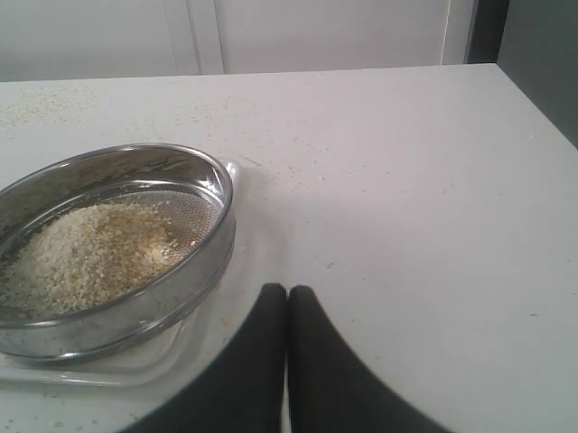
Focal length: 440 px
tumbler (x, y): tumbler not found
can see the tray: Y
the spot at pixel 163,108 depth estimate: 63 centimeters
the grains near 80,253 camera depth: 37 centimeters
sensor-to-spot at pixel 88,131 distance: 59 centimeters
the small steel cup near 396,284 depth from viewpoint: not visible
